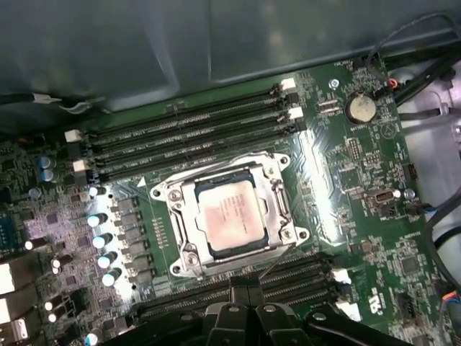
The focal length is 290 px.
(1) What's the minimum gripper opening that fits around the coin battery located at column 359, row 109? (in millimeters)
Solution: 23 mm.
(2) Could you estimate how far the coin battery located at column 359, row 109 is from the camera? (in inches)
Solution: 8.2 in.
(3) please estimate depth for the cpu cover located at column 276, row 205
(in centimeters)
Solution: 20.3 cm.
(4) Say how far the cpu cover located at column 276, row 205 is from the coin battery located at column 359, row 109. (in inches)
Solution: 3.7 in.
